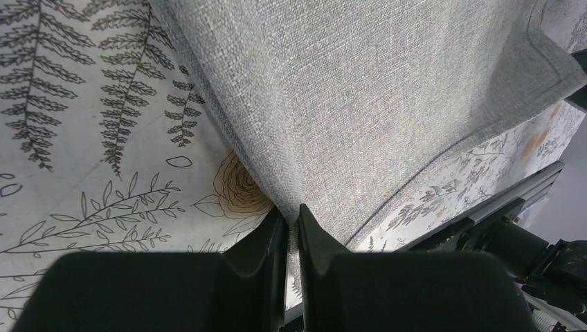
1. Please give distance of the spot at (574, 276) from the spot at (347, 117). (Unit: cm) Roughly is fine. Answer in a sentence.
Between the spot at (574, 276) and the spot at (347, 117), the distance is 38 centimeters.
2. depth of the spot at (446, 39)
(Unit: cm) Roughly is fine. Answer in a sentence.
The spot at (446, 39) lies at roughly 16 centimeters from the camera.
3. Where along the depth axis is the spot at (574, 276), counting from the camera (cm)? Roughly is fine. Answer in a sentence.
As far as I can tell, the spot at (574, 276) is 34 centimeters from the camera.
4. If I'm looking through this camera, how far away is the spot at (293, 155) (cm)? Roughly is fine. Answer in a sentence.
Looking through the camera, the spot at (293, 155) is about 14 centimeters away.
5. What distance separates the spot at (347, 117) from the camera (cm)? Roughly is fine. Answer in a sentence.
From the lens, the spot at (347, 117) is about 15 centimeters away.
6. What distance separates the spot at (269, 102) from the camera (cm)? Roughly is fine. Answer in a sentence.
The estimated depth of the spot at (269, 102) from the camera is 11 centimeters.
